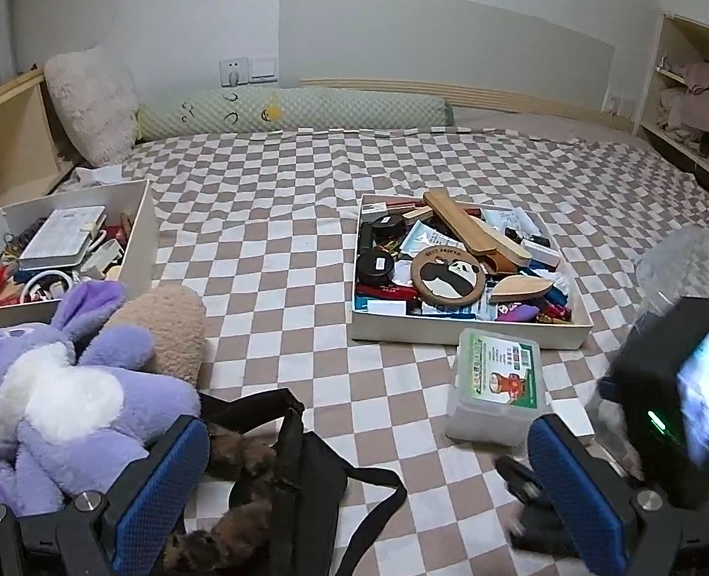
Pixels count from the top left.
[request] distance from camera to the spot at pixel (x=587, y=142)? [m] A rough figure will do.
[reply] roughly 1.02 metres
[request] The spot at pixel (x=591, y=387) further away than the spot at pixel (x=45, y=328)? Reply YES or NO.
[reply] YES
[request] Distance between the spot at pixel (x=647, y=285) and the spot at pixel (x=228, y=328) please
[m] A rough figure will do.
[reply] roughly 0.46 metres
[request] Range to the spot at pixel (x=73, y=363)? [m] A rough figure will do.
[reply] roughly 0.26 metres
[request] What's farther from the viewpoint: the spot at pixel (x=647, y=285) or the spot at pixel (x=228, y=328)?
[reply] the spot at pixel (x=228, y=328)
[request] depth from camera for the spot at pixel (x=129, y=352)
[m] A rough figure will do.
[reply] roughly 0.27 metres
